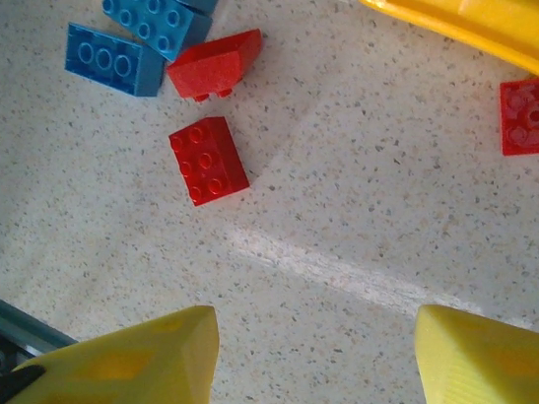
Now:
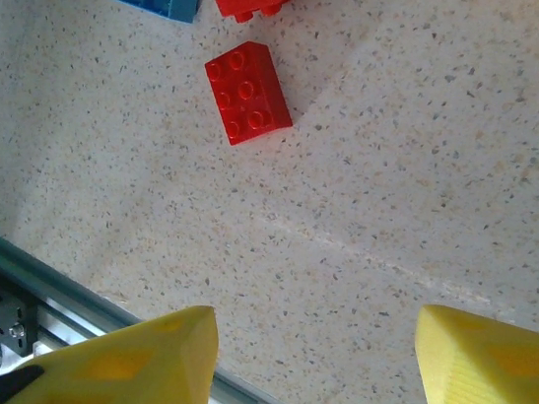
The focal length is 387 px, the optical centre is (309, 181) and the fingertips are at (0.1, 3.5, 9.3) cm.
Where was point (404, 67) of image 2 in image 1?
[341, 138]
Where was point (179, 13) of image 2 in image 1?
[145, 89]
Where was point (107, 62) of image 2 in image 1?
[81, 127]
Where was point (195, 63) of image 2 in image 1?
[161, 130]
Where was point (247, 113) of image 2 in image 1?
[207, 180]
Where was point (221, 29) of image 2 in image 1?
[183, 101]
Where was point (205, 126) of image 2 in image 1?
[172, 186]
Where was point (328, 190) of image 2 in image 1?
[283, 243]
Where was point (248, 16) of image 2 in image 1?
[205, 97]
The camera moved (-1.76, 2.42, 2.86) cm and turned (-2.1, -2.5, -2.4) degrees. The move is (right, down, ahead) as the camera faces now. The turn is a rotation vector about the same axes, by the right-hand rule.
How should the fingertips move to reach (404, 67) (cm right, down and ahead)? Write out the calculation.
In image 1: (341, 138)
Lens distortion: small
With the camera's turn undone = (341, 138) rotated by (2.1, 2.5, 2.4) degrees = (360, 125)
Parallax in y = 125 - 67 = 58 px
Pixels from centre = 125 - 181 = -56 px
Depth = (focal length · move down - pixels from centre · move ahead) / parallax = (387 · 2.42 - (-56) · 2.86) / 58 = (936.54 - (-160.16)) / 58 = 1096.7 / 58 = 18.9 cm
Right of the camera = (x - centre x) · depth / focal length = (404 - 309) · 18.9 / 387 = 4.6 cm
Down from the camera = (y - centre y) · depth / focal length = (67 - 181) · 18.9 / 387 = -5.6 cm
From the fingertips = (right, down, depth) - fingertips = (4.6, -5.6, 18.9) - (0.1, 3.5, 9.3) = (4.5, -9.1, 9.6) cm
Between the fingers? no
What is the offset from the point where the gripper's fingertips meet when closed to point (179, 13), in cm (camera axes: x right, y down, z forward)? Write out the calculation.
In image 1: (145, 89)
Lens distortion: small
With the camera's turn undone = (145, 89) rotated by (2.1, 2.5, 2.4) degrees = (167, 69)
Parallax in y = 69 - 13 = 56 px
Pixels from centre = 69 - 181 = -112 px
Depth = (focal length · move down - pixels from centre · move ahead) / parallax = (387 · 2.42 - (-112) · 2.86) / 56 = (936.54 - (-320.32)) / 56 = 1256.86 / 56 = 22.4 cm
Right of the camera = (x - centre x) · depth / focal length = (179 - 309) · 22.4 / 387 = -7.5 cm
Down from the camera = (y - centre y) · depth / focal length = (13 - 181) · 22.4 / 387 = -9.7 cm
From the fingertips = (right, down, depth) - fingertips = (-7.5, -9.7, 22.4) - (0.1, 3.5, 9.3) = (-7.6, -13.2, 13.1) cm
Between the fingers? no
